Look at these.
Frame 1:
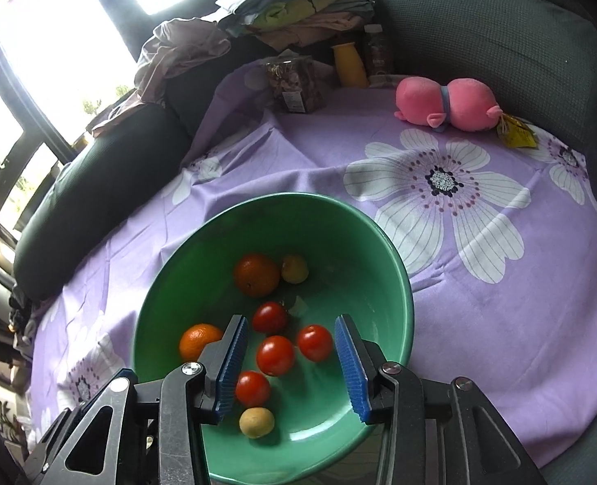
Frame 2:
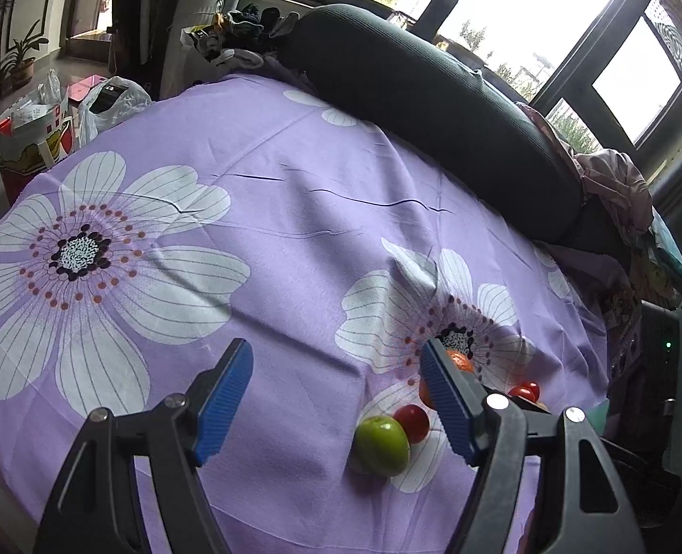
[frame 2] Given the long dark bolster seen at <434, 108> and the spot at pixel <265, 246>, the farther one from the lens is the long dark bolster seen at <434, 108>.
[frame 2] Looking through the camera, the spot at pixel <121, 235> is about 6.6 inches away.
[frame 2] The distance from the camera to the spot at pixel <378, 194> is 13.2 inches.
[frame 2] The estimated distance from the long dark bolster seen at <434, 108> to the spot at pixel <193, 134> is 16.6 inches.
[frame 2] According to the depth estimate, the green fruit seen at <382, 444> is 5.8 inches from the camera.
